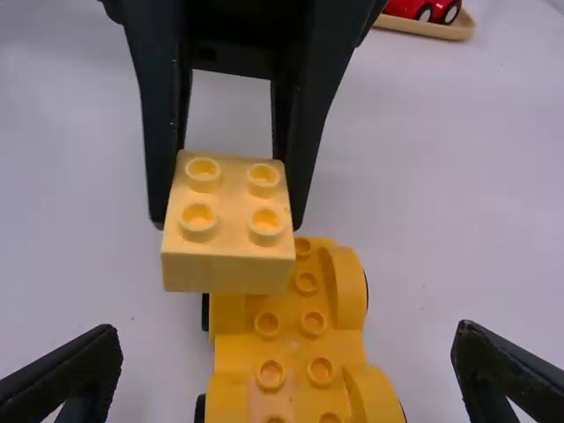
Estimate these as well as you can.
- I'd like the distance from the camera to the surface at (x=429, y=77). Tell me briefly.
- The surface at (x=429, y=77) is at a depth of 31.2 cm.
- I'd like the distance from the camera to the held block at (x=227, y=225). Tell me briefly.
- The held block at (x=227, y=225) is at a depth of 8.7 cm.
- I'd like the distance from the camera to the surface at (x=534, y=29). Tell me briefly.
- The surface at (x=534, y=29) is at a depth of 44.8 cm.
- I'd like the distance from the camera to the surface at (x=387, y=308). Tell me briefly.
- The surface at (x=387, y=308) is at a depth of 15.3 cm.
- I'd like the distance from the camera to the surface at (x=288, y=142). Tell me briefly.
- The surface at (x=288, y=142) is at a depth of 10.3 cm.
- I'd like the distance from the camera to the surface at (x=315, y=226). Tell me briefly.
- The surface at (x=315, y=226) is at a depth of 17.9 cm.
